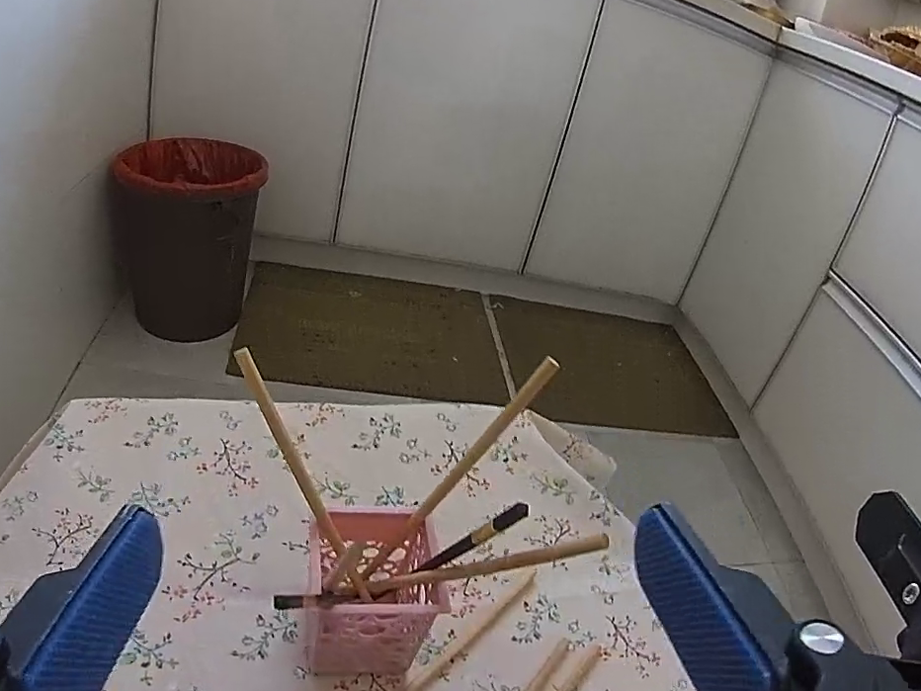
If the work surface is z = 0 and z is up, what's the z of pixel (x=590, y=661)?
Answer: 0.000 m
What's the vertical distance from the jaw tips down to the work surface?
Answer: 0.295 m
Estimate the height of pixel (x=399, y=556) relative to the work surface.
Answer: 0.063 m
